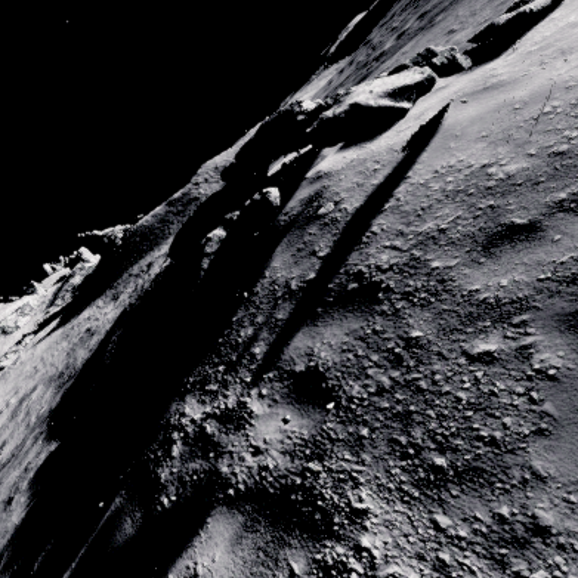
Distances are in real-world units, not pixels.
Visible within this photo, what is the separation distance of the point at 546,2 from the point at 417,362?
608 centimetres

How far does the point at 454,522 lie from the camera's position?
109 inches

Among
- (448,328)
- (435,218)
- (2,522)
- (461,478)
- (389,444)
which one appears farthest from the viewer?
(2,522)

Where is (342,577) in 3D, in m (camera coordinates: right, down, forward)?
(0.31, 1.74, 2.79)

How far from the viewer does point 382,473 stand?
3.24m

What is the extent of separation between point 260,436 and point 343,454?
0.90 m

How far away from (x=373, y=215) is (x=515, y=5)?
447 centimetres

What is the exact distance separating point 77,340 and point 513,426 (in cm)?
3017

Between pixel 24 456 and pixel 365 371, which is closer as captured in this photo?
pixel 365 371

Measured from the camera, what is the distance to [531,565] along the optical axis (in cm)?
242

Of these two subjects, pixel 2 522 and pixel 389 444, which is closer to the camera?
pixel 389 444

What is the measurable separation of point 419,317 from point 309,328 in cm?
120

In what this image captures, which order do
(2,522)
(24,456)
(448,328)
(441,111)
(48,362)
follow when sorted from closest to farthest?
(448,328), (441,111), (2,522), (24,456), (48,362)

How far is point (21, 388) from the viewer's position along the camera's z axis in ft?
90.8

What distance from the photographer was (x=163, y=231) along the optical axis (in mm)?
35012

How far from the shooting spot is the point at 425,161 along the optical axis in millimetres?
5615

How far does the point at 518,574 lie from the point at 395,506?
0.75 m

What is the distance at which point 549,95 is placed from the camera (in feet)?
16.2

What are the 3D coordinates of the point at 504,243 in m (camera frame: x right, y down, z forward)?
(1.64, -0.33, 3.99)

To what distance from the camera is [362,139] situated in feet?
25.0

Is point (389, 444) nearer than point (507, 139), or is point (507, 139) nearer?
point (389, 444)

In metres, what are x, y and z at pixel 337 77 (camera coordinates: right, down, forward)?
(2.56, -11.95, 28.67)

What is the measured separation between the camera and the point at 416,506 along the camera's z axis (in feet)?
9.65
